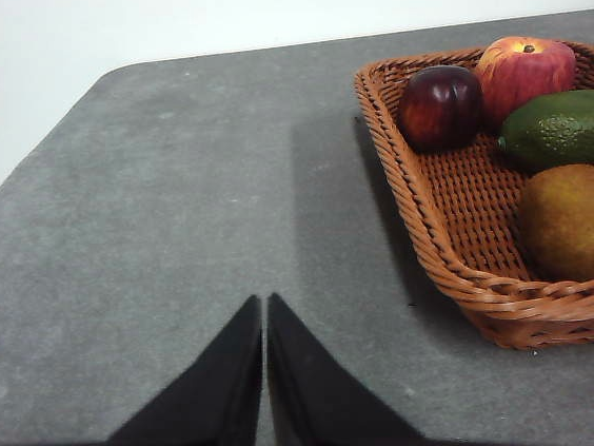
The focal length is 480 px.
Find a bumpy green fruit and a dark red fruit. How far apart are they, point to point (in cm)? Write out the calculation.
Bumpy green fruit: at (551, 129), depth: about 30.9 cm
Dark red fruit: at (439, 107), depth: about 34.8 cm
Difference across the image: about 6.1 cm
Depth difference = 34.8 - 30.9 = 3.9 cm
Distance = sqrt(difference across the image^2 + depth difference^2) = sqrt(6.1^2 + 3.9^2) = 7.2 cm
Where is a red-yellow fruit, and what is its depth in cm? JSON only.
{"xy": [527, 66], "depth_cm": 34.3}
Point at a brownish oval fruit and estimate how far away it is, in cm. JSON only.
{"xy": [558, 220], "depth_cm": 23.7}
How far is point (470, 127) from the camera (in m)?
0.360
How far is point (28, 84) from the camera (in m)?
0.740
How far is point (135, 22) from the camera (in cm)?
69.3
